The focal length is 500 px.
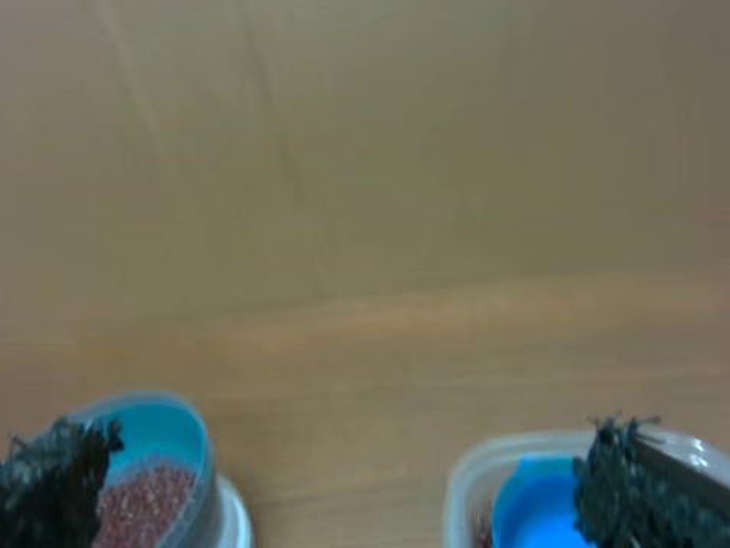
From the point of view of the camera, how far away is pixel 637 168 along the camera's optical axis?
0.488 m

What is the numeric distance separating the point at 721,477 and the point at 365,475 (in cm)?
23.7

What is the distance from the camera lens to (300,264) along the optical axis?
593 mm

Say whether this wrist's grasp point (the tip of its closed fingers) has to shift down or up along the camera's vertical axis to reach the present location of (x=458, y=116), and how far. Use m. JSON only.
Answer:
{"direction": "up", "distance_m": 0.188}

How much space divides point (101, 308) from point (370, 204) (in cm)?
40.7

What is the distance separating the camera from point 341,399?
47.5 cm

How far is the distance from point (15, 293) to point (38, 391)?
0.167 meters

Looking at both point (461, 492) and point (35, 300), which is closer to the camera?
point (461, 492)

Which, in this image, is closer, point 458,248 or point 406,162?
point 406,162

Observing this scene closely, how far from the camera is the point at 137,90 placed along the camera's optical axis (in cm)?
50.3

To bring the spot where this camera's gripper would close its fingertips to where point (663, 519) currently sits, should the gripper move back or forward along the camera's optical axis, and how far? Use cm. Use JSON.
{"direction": "back", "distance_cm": 1.9}

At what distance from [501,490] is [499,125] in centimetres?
34.1

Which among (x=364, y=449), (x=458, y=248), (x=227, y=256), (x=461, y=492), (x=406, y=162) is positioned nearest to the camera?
(x=461, y=492)

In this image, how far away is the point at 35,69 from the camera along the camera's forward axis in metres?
0.503

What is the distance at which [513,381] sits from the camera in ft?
1.475

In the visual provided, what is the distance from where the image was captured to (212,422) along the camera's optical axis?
0.485m

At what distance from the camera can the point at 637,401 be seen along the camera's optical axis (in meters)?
0.405

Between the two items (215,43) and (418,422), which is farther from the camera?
(215,43)

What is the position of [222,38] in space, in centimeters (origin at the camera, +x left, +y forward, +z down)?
(13.7, 46.8, -22.7)

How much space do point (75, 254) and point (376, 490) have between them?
1.614ft

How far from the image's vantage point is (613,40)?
43.1cm

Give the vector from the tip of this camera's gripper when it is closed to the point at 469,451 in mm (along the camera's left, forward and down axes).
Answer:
(-86, 302, 107)

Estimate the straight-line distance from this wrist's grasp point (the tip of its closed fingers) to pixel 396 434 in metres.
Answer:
0.348

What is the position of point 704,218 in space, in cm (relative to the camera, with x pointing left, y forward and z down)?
(-34.4, 50.6, -5.6)

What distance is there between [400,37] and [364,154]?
117 mm

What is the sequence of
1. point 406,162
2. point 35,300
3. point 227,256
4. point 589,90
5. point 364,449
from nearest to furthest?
1. point 364,449
2. point 589,90
3. point 406,162
4. point 227,256
5. point 35,300

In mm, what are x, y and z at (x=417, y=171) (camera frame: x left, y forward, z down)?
(-54, 517, -107)
